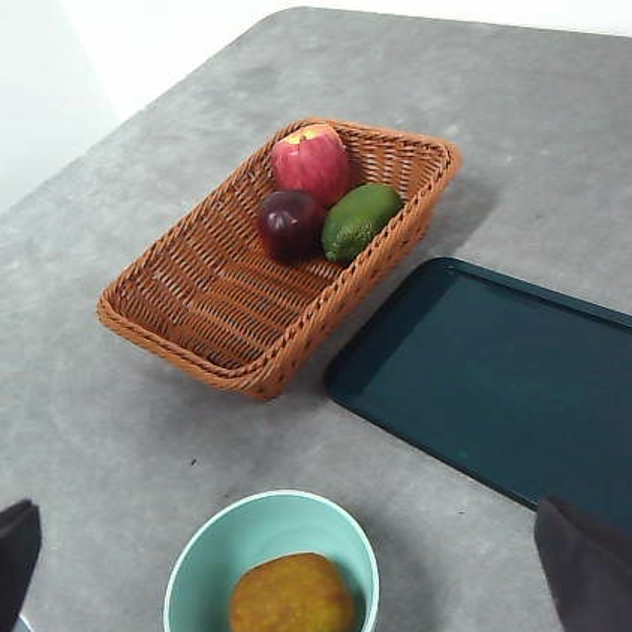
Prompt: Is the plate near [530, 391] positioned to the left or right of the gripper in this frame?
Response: From the hand's current position, the plate near [530, 391] is to the right.

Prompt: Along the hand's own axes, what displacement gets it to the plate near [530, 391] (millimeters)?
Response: Measured from the fingertips in the gripper's frame, the plate near [530, 391] lies 165 millimeters right, 116 millimeters down and 316 millimeters forward.

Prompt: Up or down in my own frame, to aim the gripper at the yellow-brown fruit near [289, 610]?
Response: For pointing at the yellow-brown fruit near [289, 610], the required vertical shift in gripper coordinates is down.

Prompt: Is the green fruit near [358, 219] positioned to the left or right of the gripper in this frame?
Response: From the hand's current position, the green fruit near [358, 219] is to the right.

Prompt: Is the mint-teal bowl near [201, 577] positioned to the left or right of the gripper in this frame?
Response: From the hand's current position, the mint-teal bowl near [201, 577] is to the left.

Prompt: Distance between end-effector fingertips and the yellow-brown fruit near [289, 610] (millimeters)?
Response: From the fingertips, the distance to the yellow-brown fruit near [289, 610] comes to 271 millimeters.

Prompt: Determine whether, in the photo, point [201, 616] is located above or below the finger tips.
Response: In the photo, point [201, 616] is below the finger tips.

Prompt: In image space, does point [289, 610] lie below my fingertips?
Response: Yes.

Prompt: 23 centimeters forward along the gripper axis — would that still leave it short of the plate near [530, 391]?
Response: yes

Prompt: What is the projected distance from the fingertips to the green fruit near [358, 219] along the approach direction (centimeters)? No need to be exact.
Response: Ignoring sideways offset, the green fruit near [358, 219] is ahead of the fingertips along the gripper's pointing direction by 44 centimeters.

